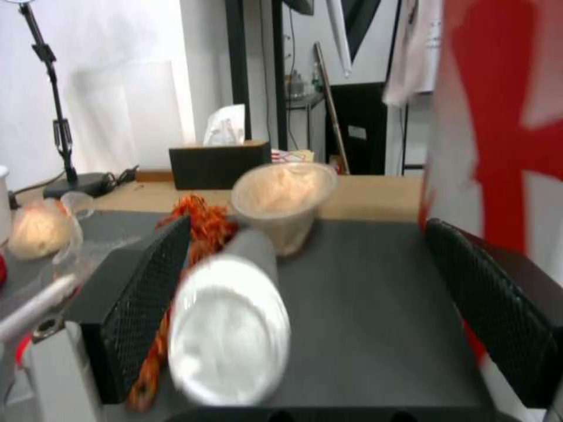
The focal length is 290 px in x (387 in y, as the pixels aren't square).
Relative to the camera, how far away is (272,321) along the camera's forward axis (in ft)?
0.646

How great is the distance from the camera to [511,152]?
0.175 metres

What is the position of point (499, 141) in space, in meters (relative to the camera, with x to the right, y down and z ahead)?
(0.143, -0.034, 0.185)

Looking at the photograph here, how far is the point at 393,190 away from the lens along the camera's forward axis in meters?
0.598

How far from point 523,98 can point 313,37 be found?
261.7 cm

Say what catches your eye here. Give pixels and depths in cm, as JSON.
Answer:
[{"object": "white lid", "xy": [231, 328], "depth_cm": 19.4}, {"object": "round lidded bowl", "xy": [284, 196], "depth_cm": 48.6}, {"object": "takeout bag", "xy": [510, 118], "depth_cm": 17.6}]

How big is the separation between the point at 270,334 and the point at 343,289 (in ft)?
0.527

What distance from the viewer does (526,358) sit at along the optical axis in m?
0.074

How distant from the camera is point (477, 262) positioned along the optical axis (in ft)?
0.301

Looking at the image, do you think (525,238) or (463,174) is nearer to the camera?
(525,238)

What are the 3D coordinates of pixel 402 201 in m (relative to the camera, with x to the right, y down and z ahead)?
(0.230, -0.012, 0.545)

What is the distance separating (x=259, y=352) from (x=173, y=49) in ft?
2.389

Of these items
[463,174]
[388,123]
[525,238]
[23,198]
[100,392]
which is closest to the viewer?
[100,392]

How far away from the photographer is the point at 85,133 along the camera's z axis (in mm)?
893

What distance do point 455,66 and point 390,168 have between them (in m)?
2.509

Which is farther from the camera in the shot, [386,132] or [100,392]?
[386,132]

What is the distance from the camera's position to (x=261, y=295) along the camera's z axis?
19.7cm

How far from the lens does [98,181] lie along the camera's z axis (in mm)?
731
